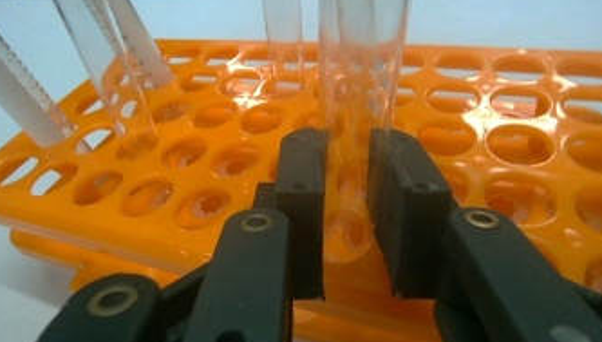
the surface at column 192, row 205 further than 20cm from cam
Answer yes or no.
No.
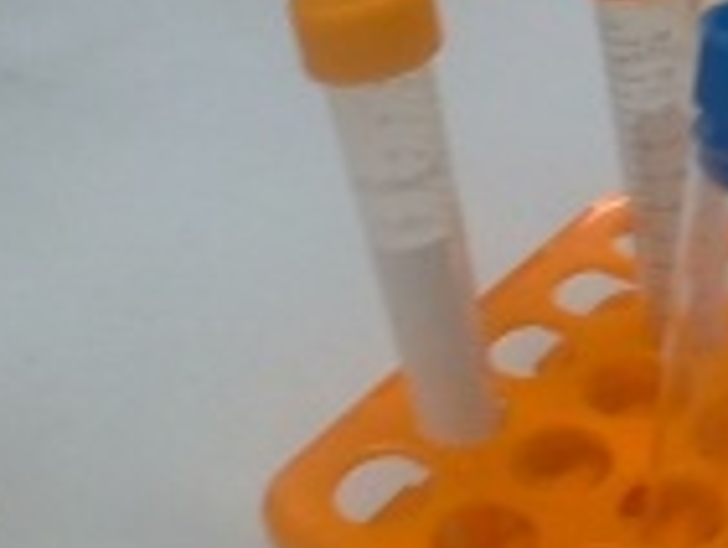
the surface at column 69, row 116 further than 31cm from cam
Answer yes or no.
Yes.
